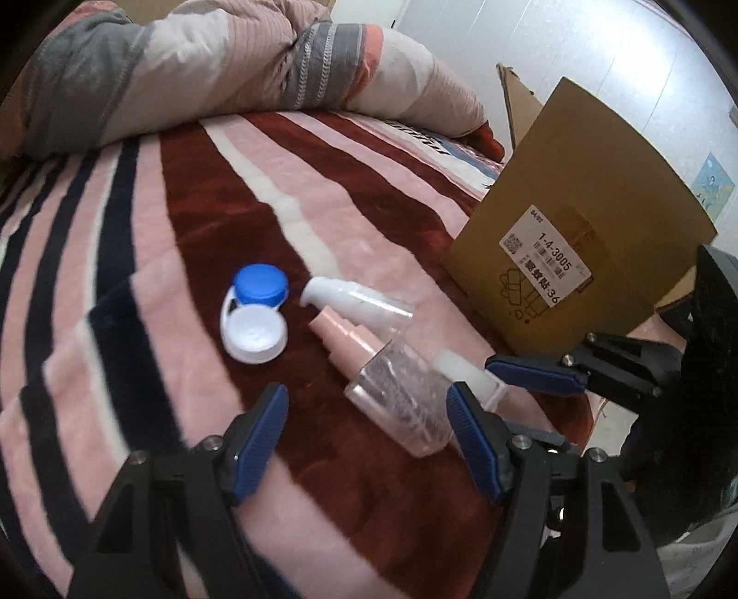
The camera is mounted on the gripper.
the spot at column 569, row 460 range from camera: 7 cm.
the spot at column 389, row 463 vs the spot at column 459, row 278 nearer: The spot at column 389, row 463.
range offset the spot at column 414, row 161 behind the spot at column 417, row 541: 29 cm.
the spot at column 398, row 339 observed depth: 15 cm.
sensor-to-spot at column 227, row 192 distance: 21 cm.
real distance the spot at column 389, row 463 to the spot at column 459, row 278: 15 cm.
